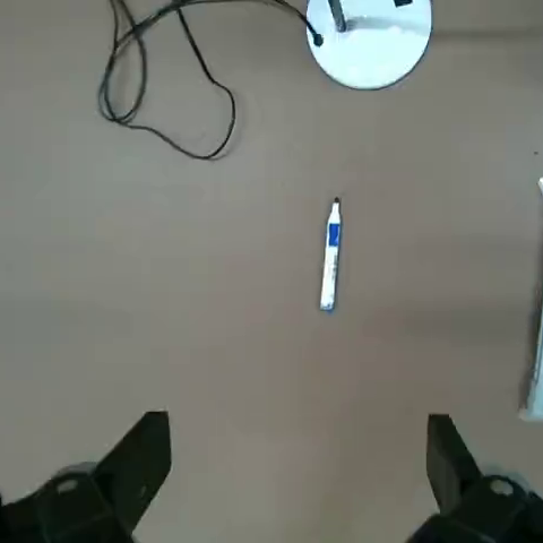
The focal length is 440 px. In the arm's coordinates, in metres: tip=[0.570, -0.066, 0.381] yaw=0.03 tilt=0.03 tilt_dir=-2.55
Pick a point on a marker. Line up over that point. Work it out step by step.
Marker: pixel (334, 221)
Where the gripper would land: (331, 274)
Error right in the picture ≈ 0.004 m
Error up in the picture ≈ 0.064 m
Picture right, in the arm's axes = (cos(yaw), sin(yaw)) = (cos(0.03), sin(0.03)) = (1.000, 0.030)
Picture up, in the arm's axes = (-sin(yaw), cos(yaw)) = (-0.030, 1.000)
Move = error right · picture right + error up · picture up = 0.004 · (1.000, 0.030) + 0.064 · (-0.030, 1.000) = (0.002, 0.064) m
Target = tip + move = (0.570, -0.066) + (0.002, 0.064) = (0.572, -0.002) m
Distance to move = √(0.002² + 0.064²) = 0.064 m
Lined up before the move (within 0.02 m)? 0.064 ≥ 0.02, so no
